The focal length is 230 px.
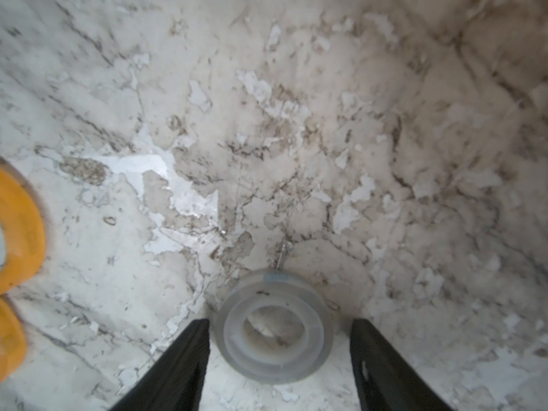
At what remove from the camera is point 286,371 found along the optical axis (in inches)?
3.76

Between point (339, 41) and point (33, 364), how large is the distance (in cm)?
18.7

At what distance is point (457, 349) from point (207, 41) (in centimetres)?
14.6

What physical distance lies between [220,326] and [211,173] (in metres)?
0.06

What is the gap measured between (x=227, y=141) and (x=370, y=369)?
87mm

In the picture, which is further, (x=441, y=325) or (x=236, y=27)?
(x=441, y=325)

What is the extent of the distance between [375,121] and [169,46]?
0.234ft

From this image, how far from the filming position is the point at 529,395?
101mm

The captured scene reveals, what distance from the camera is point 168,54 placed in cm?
7.5

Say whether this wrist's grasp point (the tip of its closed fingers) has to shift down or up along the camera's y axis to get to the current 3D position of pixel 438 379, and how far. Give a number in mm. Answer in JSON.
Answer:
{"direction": "down", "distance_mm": 21}

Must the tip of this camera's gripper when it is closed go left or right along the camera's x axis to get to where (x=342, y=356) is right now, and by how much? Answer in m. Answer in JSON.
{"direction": "right", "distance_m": 0.030}

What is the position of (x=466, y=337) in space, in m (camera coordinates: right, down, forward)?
(0.080, 0.051, 0.096)

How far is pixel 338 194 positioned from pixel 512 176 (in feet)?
0.19

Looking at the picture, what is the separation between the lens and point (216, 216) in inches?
3.46

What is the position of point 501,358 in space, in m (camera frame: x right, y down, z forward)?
(0.096, 0.060, 0.098)

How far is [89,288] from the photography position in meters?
0.10

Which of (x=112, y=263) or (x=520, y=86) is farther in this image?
(x=112, y=263)

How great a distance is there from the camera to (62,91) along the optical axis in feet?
0.26

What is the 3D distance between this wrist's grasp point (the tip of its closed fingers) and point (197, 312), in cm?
3.4

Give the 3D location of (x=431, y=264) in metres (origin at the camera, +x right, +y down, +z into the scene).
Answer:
(0.060, 0.021, 0.088)

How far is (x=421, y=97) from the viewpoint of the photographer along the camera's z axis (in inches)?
2.92

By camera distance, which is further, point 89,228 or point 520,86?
point 89,228

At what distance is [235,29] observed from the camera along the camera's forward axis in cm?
7.2

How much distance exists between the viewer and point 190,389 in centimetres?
8.2

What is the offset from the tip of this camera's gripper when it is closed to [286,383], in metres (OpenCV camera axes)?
(0.005, 0.020, 0.003)
